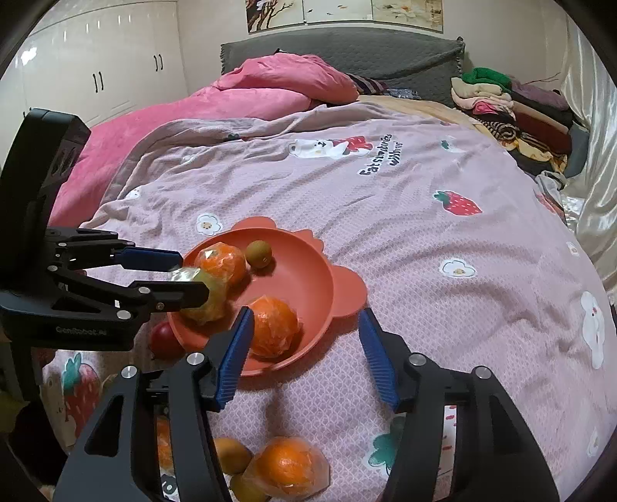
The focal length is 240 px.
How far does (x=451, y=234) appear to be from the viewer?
20.4cm

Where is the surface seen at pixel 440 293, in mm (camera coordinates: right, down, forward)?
(109, 31, 167)

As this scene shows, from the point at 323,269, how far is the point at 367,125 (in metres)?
0.52

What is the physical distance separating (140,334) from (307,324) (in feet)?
0.50

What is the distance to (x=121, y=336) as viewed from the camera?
78mm

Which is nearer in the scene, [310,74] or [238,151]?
[238,151]

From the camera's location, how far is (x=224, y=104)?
19.43 inches

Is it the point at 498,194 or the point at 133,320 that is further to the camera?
the point at 498,194

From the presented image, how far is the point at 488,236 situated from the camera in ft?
0.65

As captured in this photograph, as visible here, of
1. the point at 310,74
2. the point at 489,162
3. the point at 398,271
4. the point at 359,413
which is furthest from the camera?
the point at 310,74

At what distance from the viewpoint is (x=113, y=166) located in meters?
0.33

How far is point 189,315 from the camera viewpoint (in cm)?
16.6

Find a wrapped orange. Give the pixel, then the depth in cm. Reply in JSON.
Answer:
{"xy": [273, 328], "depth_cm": 14.1}

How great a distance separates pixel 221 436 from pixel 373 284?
0.16 meters

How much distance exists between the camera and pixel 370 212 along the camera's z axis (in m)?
0.26

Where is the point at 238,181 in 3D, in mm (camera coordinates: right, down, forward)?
(-99, -109, 329)

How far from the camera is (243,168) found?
360 mm

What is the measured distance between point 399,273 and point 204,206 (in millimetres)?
247
